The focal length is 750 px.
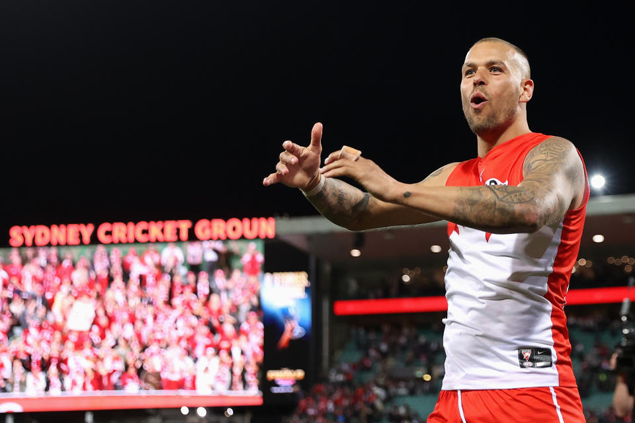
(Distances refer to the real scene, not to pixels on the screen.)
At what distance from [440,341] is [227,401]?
306 inches

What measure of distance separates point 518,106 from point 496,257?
0.71 metres

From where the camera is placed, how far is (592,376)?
72.7 feet

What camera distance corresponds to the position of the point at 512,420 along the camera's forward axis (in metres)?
2.69

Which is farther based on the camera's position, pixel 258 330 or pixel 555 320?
pixel 258 330

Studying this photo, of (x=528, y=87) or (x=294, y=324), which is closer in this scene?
(x=528, y=87)

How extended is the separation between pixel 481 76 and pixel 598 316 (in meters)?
24.1

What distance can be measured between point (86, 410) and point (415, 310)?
11.7m

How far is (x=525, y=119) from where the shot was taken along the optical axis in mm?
3188

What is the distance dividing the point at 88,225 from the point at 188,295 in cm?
466

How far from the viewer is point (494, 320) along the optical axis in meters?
2.80

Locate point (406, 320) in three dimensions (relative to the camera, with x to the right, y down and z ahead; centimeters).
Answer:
(328, 401, 2773)

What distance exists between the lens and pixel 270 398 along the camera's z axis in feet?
77.0

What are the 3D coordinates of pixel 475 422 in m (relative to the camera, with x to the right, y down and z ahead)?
(0.58, 0.78, 2.78)

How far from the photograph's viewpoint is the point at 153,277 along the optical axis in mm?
24016

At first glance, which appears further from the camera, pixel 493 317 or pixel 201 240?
pixel 201 240

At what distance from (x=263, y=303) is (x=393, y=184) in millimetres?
21215

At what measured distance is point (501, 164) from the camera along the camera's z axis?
3.02m

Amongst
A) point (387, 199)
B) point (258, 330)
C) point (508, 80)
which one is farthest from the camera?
point (258, 330)

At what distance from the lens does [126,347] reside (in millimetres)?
23531

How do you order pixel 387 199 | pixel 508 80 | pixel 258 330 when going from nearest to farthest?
1. pixel 387 199
2. pixel 508 80
3. pixel 258 330

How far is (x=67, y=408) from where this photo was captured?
23984 mm

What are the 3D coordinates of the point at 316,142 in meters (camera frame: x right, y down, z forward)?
(0.00, -0.29, 3.18)
